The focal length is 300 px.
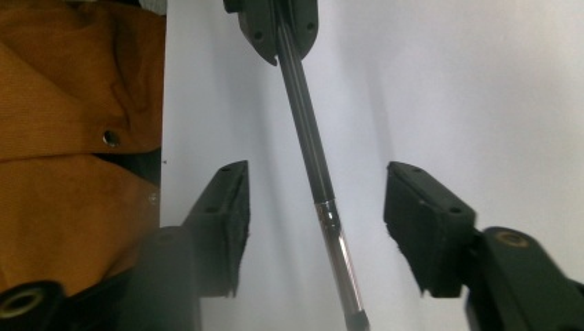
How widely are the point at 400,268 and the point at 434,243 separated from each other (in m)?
0.11

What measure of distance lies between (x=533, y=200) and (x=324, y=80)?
0.14 metres

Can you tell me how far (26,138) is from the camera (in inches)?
7.84

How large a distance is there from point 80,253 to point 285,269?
147 mm

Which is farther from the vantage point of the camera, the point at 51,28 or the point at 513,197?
the point at 51,28

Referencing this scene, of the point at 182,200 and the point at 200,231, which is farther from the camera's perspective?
the point at 182,200

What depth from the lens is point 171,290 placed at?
0.05 m

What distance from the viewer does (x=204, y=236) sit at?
6.9cm

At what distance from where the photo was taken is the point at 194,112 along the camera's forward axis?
0.618 feet

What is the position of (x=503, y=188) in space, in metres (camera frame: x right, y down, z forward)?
(0.125, 0.014, 0.176)

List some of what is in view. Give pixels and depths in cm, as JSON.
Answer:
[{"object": "pen", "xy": [310, 151], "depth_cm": 10.7}]

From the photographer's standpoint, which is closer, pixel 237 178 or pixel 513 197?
pixel 237 178

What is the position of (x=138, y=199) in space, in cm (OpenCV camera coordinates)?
(-12.4, 2.8, 24.2)

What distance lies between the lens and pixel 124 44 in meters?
0.30

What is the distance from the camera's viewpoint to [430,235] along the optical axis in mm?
71

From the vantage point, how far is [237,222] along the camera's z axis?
8.1 centimetres

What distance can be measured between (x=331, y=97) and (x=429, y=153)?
6.9 cm

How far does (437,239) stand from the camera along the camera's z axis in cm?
6.9
